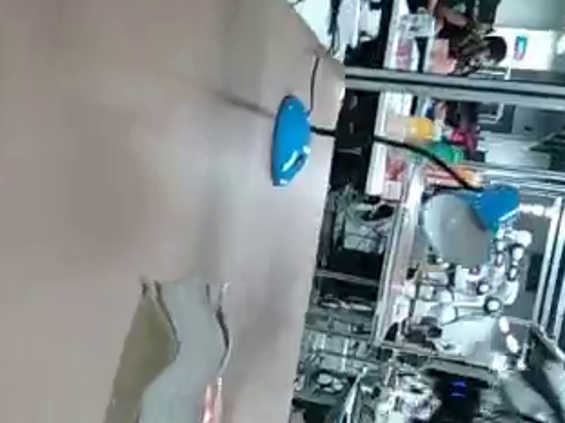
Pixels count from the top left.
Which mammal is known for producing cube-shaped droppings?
The wombat is known for producing cube-shaped droppings.
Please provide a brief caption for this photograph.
Sideways view of a desk lamp in a workshop
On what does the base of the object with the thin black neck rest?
The base rests on the plain, light brownish surface.
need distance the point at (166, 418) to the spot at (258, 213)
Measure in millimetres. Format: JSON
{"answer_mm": 890}
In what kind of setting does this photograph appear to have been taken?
It appears to have been taken in a cluttered laboratory or workshop with metal framing and a lot of equipment.
